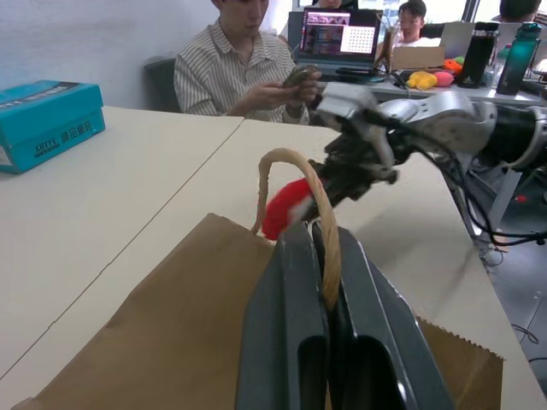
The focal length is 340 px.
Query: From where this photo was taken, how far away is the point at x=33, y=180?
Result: 52.8 cm.
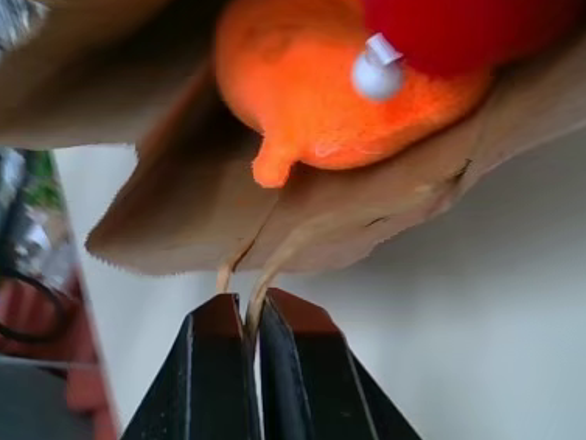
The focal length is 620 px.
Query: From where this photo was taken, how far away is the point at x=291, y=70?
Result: 14.2 cm.
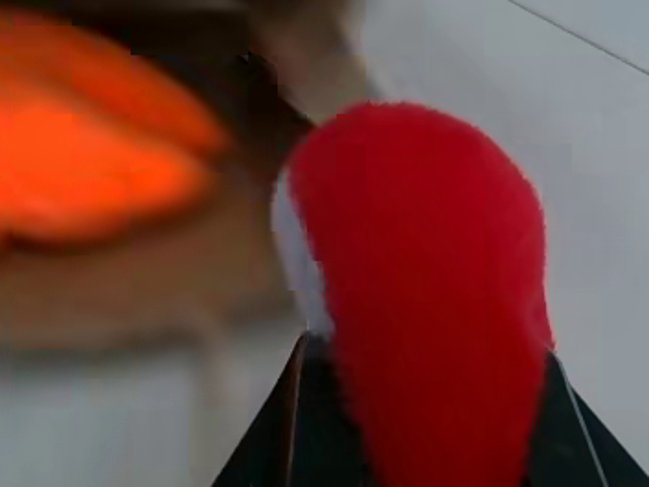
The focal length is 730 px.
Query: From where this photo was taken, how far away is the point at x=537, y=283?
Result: 7.2 cm.
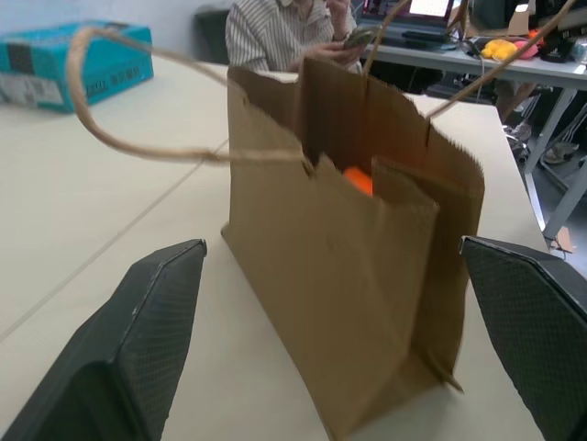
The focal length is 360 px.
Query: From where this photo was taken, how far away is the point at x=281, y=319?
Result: 25.3 cm.
